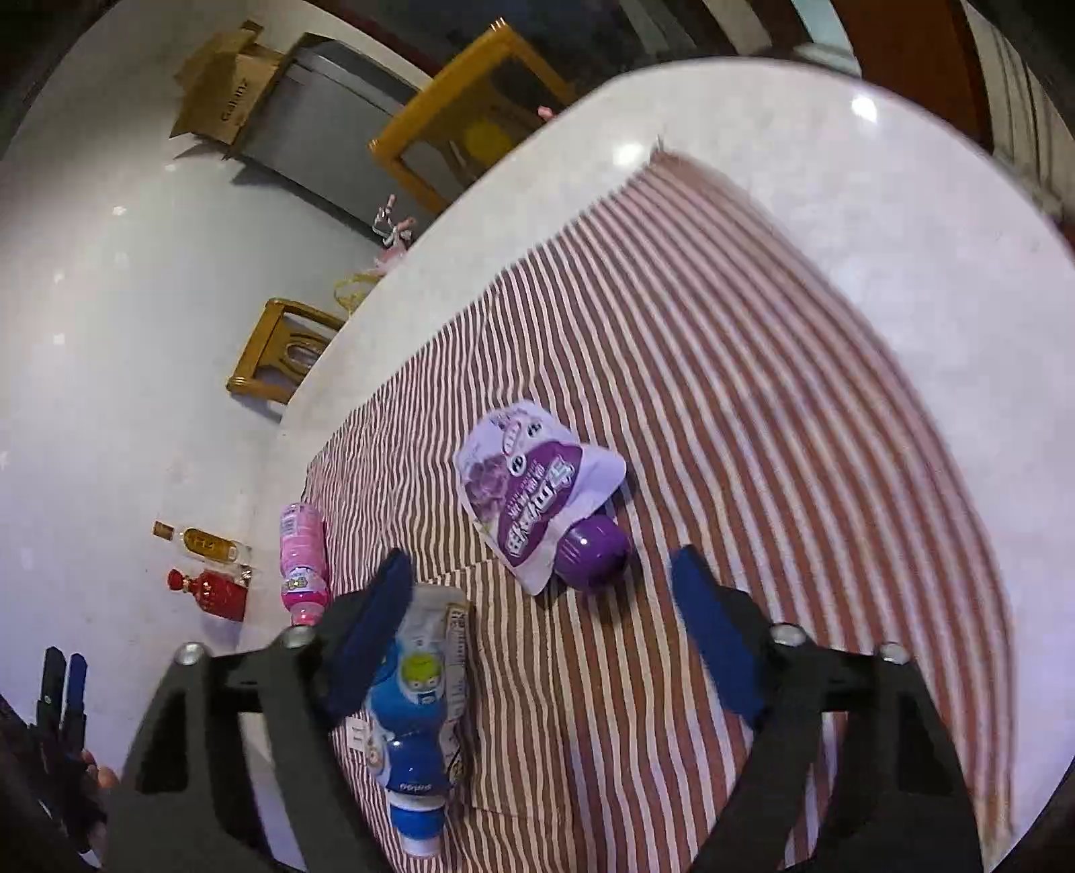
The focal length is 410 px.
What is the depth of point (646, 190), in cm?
25.3
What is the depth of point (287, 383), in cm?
104.3
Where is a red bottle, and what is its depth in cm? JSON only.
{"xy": [218, 592], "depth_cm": 61.5}
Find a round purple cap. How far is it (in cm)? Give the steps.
Location: (595, 550)
Endpoints: (563, 580), (618, 525)
Span in pixels = √((618 − 563)² + (580 − 525)²) = 78 px
Actual span ≈ 3.1 cm
Distance from the camera = focal length × actual span / span in pixels = 410 × 3.1 / 78 = 16.3 cm
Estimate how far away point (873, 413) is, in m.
0.12
